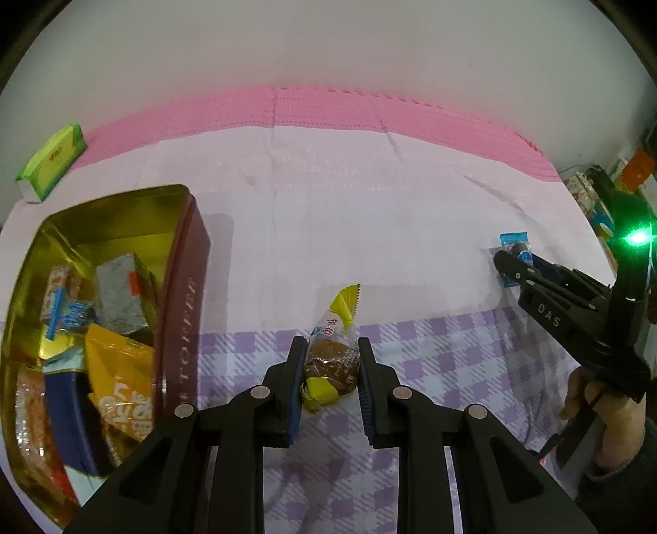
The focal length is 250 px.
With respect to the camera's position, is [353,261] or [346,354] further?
[353,261]

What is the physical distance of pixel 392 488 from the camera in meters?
0.106

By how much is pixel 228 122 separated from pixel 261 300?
0.255m

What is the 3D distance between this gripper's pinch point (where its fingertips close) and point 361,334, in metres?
0.031

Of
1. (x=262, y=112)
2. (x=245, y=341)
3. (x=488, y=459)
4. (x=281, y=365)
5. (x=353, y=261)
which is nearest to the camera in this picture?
(x=488, y=459)

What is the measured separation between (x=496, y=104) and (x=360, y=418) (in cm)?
64.1

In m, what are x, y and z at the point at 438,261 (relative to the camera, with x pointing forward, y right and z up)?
(0.190, 0.088, 0.012)

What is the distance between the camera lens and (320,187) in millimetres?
214

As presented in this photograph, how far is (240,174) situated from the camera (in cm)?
21.3

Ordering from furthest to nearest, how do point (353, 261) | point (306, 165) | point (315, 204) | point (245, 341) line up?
1. point (306, 165)
2. point (315, 204)
3. point (353, 261)
4. point (245, 341)

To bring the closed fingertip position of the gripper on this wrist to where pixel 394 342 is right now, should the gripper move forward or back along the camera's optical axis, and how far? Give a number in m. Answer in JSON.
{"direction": "forward", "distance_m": 0.022}

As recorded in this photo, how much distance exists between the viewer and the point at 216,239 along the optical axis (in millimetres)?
175

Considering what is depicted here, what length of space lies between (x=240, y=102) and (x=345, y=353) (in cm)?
38.2

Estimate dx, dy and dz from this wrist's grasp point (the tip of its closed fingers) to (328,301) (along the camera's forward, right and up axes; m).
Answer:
(0.031, 0.000, 0.019)

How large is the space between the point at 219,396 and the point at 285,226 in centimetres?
12.9

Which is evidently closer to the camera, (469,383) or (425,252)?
(469,383)

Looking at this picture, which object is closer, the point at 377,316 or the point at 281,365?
the point at 281,365

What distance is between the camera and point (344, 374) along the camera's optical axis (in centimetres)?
9.2

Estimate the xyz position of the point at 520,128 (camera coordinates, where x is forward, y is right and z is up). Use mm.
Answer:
(421, 490, 379)

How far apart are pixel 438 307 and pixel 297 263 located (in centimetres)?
10.5

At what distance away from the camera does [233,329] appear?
0.145m

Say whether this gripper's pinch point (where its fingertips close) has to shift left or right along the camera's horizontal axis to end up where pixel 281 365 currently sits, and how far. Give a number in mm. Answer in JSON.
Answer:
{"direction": "left", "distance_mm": 18}

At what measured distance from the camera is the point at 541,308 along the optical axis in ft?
0.392

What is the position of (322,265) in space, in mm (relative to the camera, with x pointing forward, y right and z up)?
(175, -5, 8)

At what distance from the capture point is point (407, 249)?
19.2 centimetres

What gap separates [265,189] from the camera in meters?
0.205

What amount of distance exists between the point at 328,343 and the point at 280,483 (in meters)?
0.091
